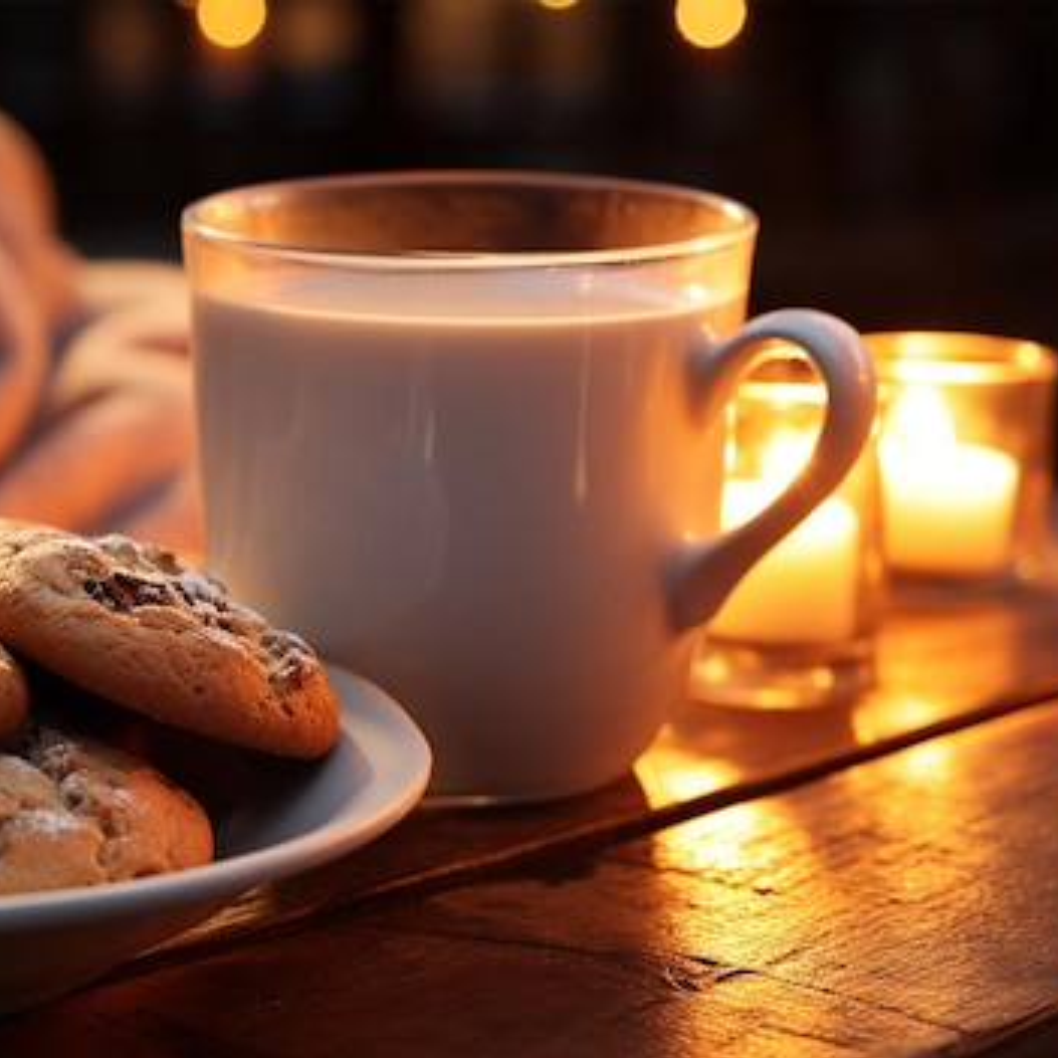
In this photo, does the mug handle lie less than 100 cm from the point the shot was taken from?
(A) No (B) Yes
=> B
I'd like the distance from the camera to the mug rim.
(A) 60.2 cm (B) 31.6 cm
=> A
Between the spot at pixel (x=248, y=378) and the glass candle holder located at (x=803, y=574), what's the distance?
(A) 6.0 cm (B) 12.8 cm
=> B
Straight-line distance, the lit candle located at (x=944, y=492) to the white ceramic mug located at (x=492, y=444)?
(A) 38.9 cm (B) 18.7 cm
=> B
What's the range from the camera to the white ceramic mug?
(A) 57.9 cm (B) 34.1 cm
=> A
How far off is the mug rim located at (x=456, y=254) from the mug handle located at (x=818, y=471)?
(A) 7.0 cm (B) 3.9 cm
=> A
